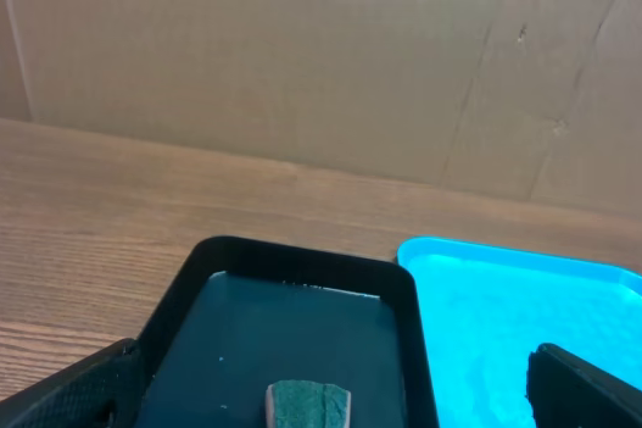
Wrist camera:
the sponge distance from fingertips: 6 inches
